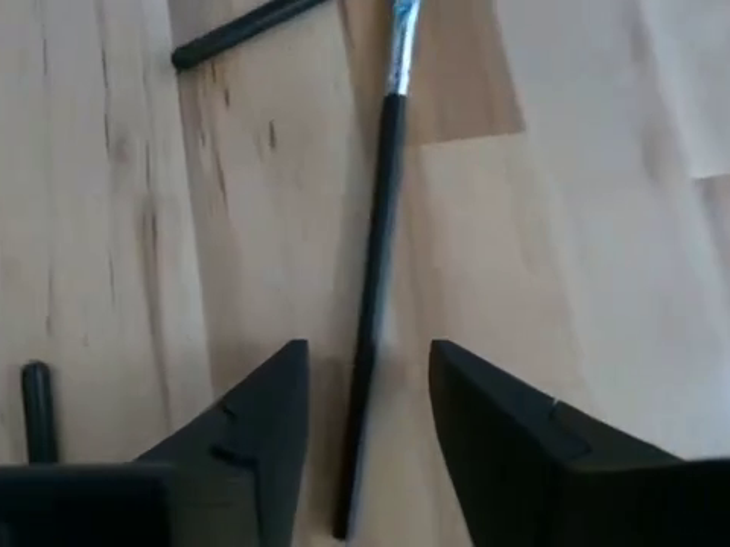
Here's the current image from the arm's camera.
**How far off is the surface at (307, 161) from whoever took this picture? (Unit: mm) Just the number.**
122

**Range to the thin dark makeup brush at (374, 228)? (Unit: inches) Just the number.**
4.8

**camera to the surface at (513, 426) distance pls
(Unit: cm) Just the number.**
7.1

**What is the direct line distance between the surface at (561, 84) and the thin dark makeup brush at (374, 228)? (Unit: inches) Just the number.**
2.7

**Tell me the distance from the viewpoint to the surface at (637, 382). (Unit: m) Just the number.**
0.125

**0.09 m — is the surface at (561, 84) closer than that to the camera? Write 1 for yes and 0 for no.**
0

